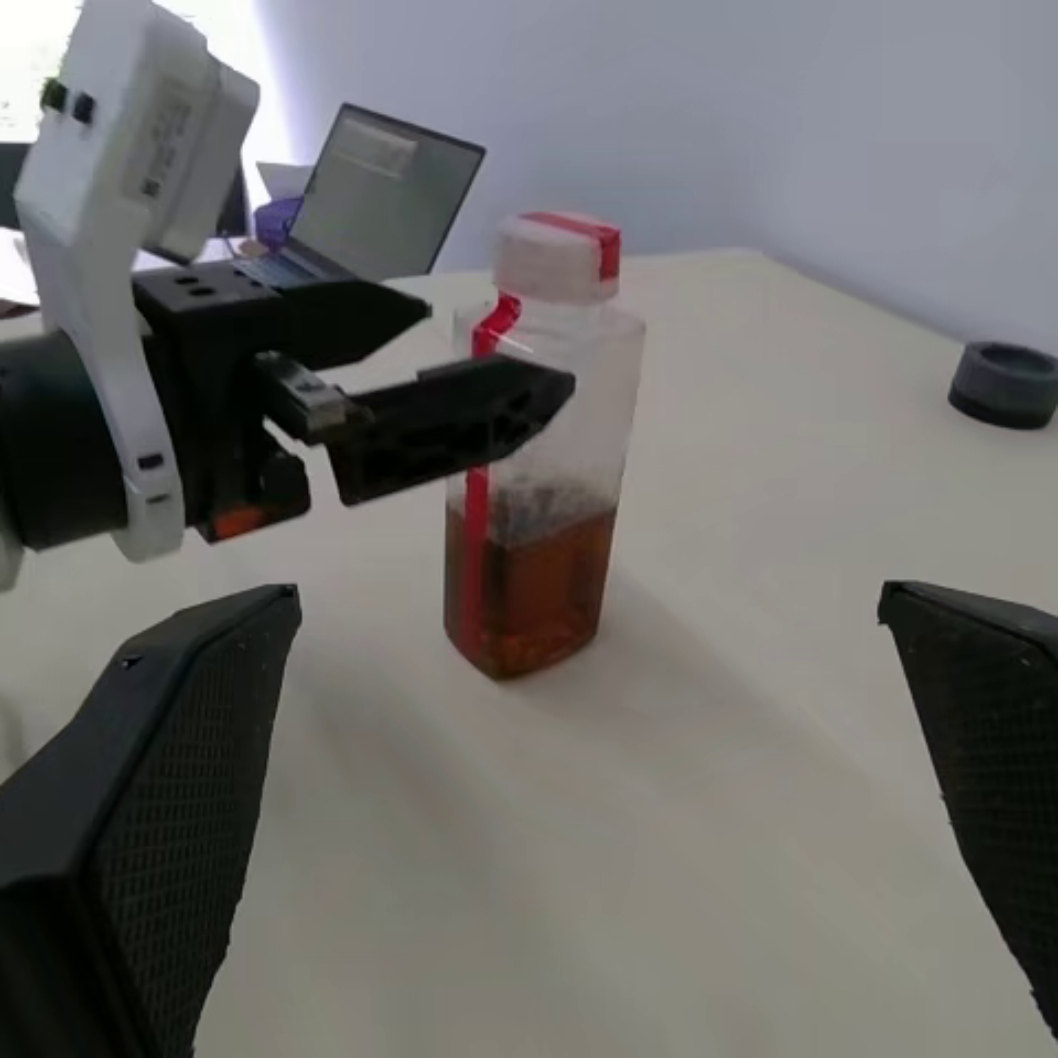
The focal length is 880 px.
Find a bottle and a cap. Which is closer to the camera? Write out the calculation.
Bottle: pixel (527, 516), depth ~ 28.4 cm
Cap: pixel (552, 254), depth ~ 24.7 cm
Depths: 24.7 < 28.4
Closer: cap
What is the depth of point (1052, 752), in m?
0.073
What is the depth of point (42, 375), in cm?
17.5
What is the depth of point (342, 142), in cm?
107.6
